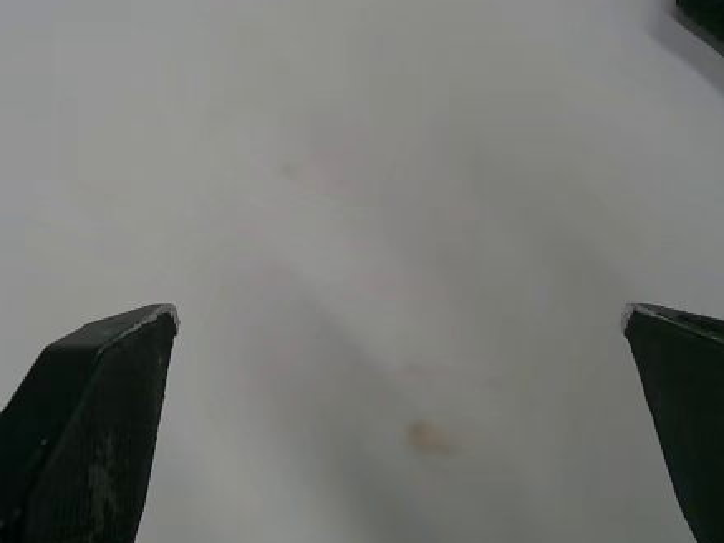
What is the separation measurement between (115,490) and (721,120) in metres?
0.177

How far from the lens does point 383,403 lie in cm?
16.5

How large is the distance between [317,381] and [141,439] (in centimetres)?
8.4

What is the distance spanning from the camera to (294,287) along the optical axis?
175mm

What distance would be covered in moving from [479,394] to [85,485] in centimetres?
11.3

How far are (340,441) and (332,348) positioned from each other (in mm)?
23

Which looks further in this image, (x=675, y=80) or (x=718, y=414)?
(x=675, y=80)

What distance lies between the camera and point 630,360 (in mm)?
150

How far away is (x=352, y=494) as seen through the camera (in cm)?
16.2

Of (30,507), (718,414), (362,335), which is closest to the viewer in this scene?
(30,507)

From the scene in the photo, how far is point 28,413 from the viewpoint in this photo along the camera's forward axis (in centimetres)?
6.4

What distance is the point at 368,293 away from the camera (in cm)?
17.2

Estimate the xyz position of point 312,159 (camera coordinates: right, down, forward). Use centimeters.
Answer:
(-1.4, -3.1, 18.0)

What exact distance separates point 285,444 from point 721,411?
109 millimetres

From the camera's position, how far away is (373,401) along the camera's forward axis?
16.5 cm

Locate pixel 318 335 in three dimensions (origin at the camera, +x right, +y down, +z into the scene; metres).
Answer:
(-0.011, 0.016, 0.169)

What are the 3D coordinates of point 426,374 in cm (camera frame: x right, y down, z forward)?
(1.6, 2.6, 16.7)

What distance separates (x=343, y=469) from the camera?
0.163m

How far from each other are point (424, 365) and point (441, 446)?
0.020m

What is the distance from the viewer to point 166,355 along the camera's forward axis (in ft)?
0.319

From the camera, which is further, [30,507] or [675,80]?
[675,80]

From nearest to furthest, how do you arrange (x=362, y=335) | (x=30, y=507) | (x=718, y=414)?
(x=30, y=507), (x=718, y=414), (x=362, y=335)
